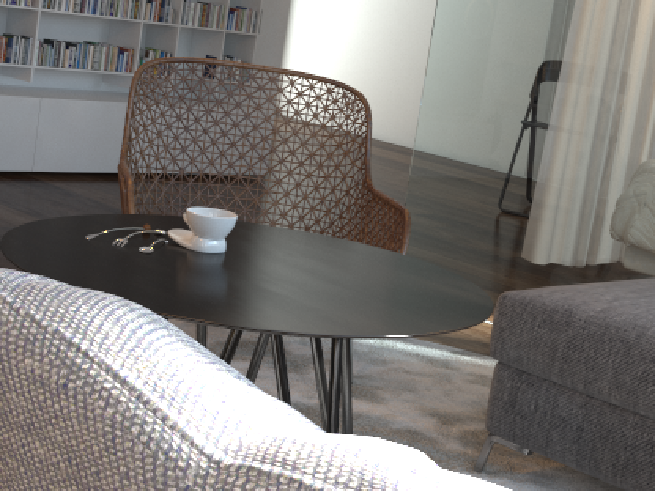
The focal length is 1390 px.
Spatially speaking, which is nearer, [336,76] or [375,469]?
[375,469]

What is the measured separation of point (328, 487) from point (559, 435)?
2.38m

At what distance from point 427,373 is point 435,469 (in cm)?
319

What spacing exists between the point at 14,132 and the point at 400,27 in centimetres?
388

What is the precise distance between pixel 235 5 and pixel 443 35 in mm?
2438

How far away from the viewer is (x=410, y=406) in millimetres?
3357

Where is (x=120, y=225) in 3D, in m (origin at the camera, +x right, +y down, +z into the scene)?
(-0.38, -0.04, 2.64)

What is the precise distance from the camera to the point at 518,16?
168 inches

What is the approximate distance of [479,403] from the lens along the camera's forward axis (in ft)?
11.3

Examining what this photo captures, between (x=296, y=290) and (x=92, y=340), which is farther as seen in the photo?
(x=296, y=290)

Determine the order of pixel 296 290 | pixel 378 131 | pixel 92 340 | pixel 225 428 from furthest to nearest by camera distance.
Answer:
pixel 378 131
pixel 296 290
pixel 92 340
pixel 225 428

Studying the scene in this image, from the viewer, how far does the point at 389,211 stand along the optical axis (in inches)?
143

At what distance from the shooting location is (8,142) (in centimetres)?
572

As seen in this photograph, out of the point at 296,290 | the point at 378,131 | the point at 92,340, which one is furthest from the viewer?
the point at 378,131

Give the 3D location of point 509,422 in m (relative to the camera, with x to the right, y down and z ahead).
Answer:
(0.38, 0.37, 2.90)

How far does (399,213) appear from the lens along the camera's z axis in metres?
3.56

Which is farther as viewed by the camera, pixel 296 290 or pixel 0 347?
pixel 296 290

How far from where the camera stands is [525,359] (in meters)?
2.86

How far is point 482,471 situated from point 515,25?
1.77 metres

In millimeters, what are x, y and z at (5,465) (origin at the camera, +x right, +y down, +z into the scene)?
(-137, 94, 613)

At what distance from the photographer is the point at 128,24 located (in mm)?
6246

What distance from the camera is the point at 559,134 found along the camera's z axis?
164 inches

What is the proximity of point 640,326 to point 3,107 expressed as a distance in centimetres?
359
